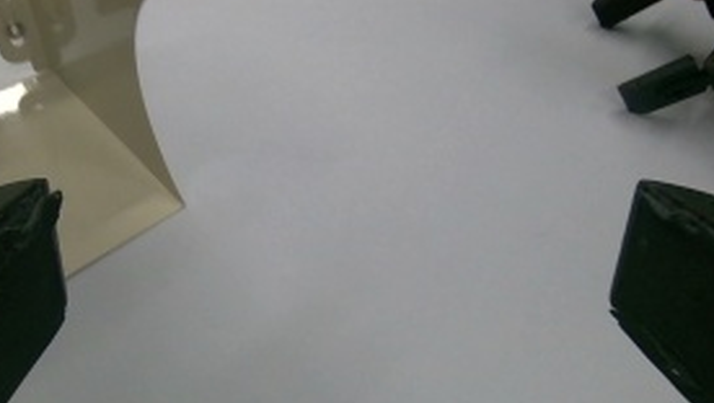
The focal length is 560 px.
When you look at this photo, can you tell me which of the two, the spot at pixel (477, 316) or the spot at (58, 91), is positioned farther away from the camera that took it? Answer in a sentence.
For the spot at pixel (477, 316) versus the spot at (58, 91), the deeper object is the spot at (58, 91).
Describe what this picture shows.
Two dark gripper fingers are spread apart over a plain pale grey surface, with a shiny beige object at the upper left and dark prong-like pieces at the upper right.
How far is the spot at pixel (244, 355) from where the picture was taken? Answer in a sentence.
The spot at pixel (244, 355) appears at a camera distance of 0.224 metres.
how far away is the spot at pixel (366, 264) from the spot at (58, 91)
Answer in a sentence.
Taking depth into account, the spot at (58, 91) and the spot at pixel (366, 264) are 0.200 metres apart.
Which is the more distant of the spot at pixel (391, 176) and the spot at pixel (156, 153)? Answer in a sentence.
Between the spot at pixel (391, 176) and the spot at pixel (156, 153), the one lying at greater depth is the spot at pixel (391, 176).
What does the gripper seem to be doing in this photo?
Hovering open over a surface
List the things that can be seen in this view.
Dark gripper fingers, beige object, black prong-like pieces, pale surface
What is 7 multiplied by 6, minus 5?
37
